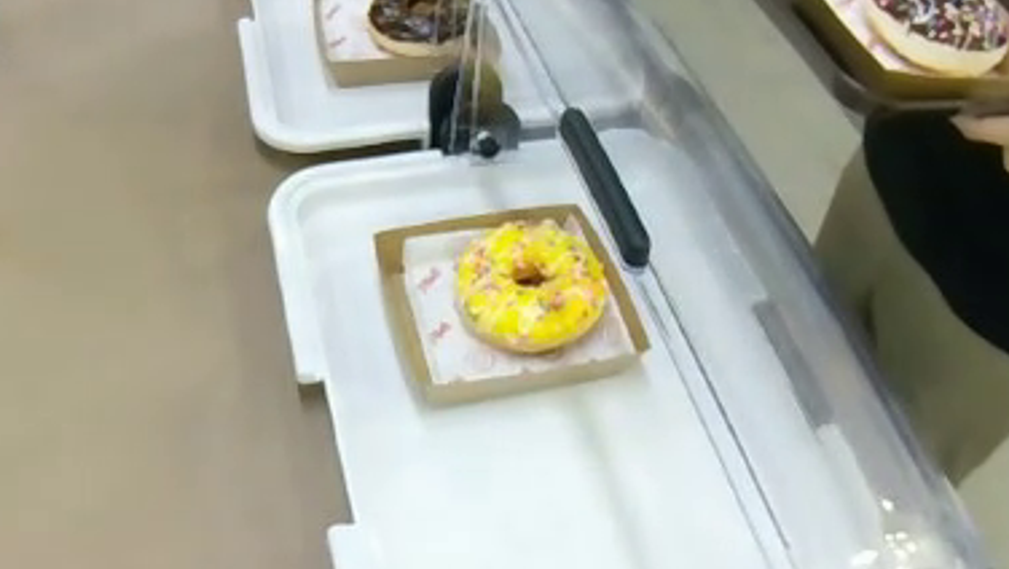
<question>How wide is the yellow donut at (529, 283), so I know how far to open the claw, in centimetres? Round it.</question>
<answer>9 cm, roughly.</answer>
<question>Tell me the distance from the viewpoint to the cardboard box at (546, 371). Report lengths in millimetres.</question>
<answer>Looks like 572 mm.</answer>
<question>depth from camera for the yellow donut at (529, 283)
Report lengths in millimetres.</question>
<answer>Somewhere near 610 mm.</answer>
